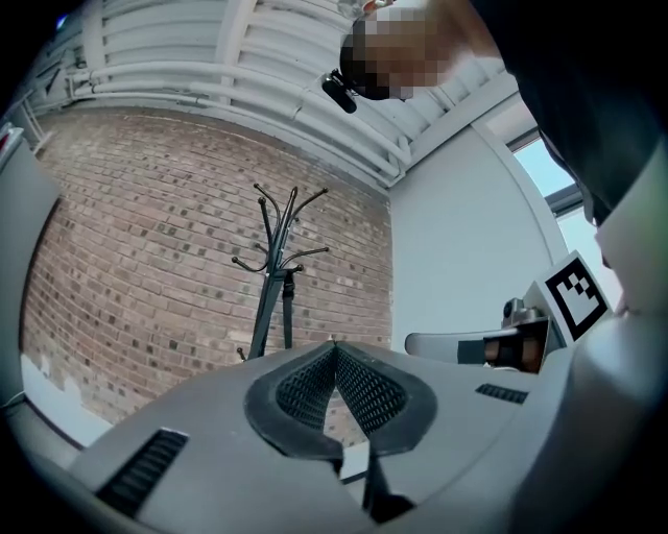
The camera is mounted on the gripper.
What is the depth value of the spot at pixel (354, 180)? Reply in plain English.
That's 1361 millimetres.
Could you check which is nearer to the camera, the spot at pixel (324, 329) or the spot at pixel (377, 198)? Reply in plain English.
It's the spot at pixel (324, 329).
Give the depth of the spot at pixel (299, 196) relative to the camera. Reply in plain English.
It's about 1010 millimetres away.
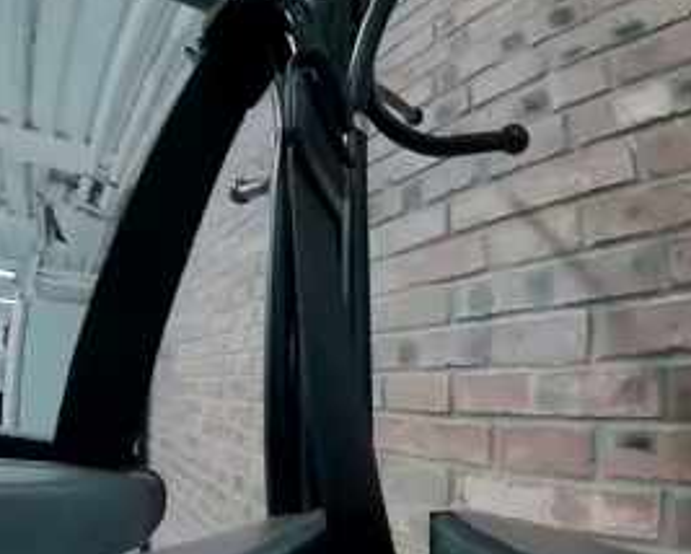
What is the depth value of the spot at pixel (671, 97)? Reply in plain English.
That's 307 millimetres.
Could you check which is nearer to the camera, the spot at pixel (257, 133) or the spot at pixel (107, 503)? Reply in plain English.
It's the spot at pixel (107, 503).
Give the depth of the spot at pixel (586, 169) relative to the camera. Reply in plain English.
It's about 372 millimetres away.
